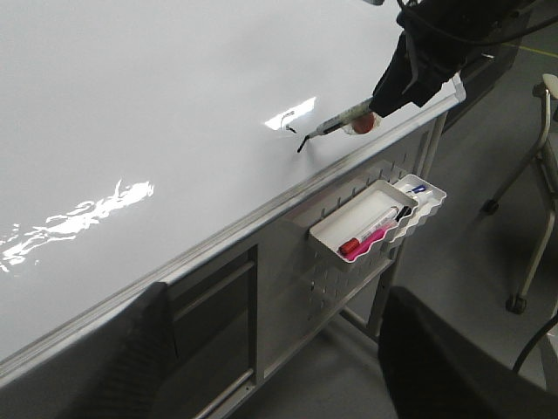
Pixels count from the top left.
the spot at pixel x=481, y=25 or the spot at pixel x=386, y=335 in front	the spot at pixel x=386, y=335
distance between the spot at pixel x=254, y=113 and the spot at pixel x=481, y=25	9 inches
the spot at pixel x=475, y=233 depth value	71 inches
the spot at pixel x=316, y=352 vs the spot at pixel x=114, y=228 depth delta	38 inches
